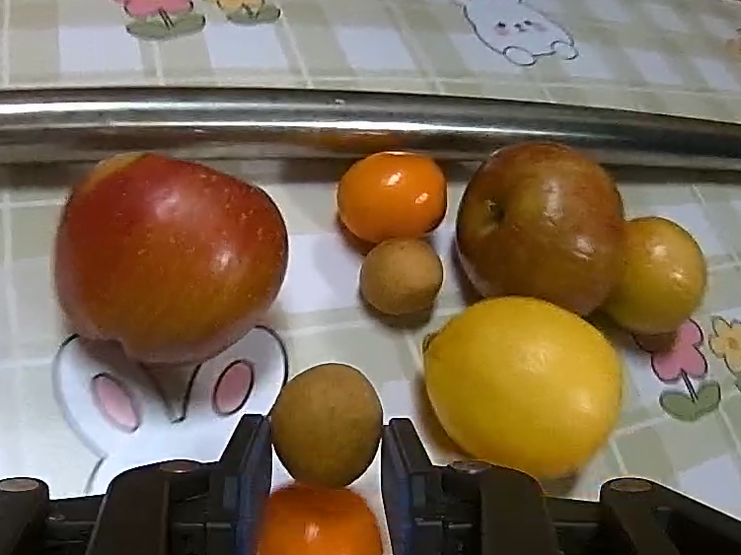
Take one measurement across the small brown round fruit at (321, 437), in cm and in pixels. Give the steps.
Actual size ≈ 2.5 cm
Edge pixels: (312, 484), (338, 362)
Size in pixels = √((338 − 312)² + (484 − 362)²) = 125 px
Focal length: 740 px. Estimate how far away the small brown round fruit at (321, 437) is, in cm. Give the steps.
Depth = focal length × actual size ÷ size in pixels = 740 × 2.5 ÷ 125 = 14.8 cm
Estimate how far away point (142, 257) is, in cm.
18.4
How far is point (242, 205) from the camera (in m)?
0.19
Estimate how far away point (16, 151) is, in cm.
23.3
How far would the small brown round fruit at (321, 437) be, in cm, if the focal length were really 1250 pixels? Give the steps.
Depth = focal length × actual size ÷ size in pixels = 1250 × 2.5 ÷ 125 = 25.0 cm
